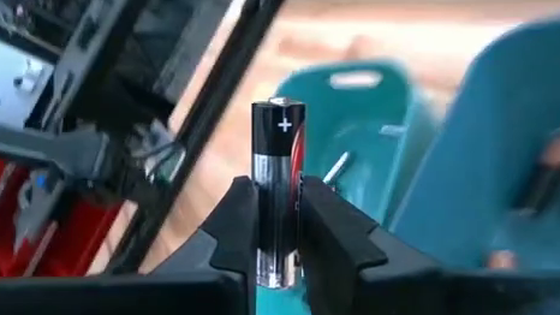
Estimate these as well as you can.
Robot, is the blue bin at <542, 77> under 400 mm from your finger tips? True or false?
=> true
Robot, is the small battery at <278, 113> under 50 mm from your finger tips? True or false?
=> true
